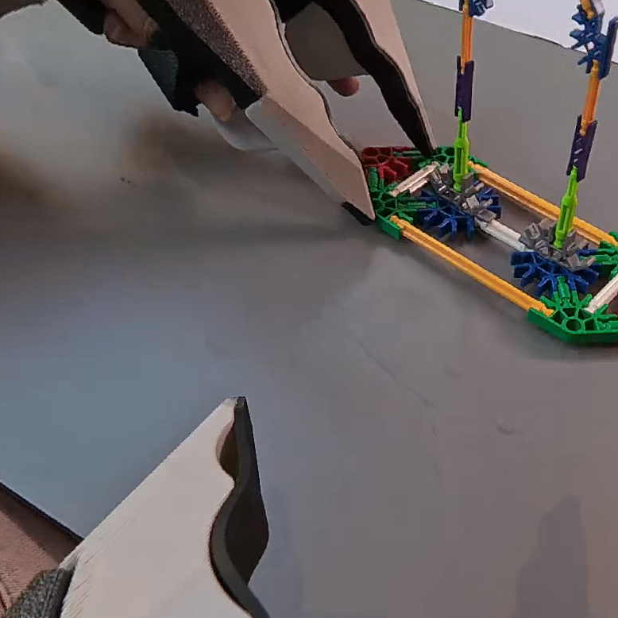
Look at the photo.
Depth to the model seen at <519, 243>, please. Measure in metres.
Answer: 0.275 metres.
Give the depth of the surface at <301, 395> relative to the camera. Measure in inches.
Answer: 9.9 inches.
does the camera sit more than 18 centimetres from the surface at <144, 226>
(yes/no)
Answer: Yes.
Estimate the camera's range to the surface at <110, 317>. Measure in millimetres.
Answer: 288 millimetres.
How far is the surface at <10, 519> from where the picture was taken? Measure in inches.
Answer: 9.2 inches.
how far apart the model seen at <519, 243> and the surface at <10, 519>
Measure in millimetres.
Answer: 218 millimetres.
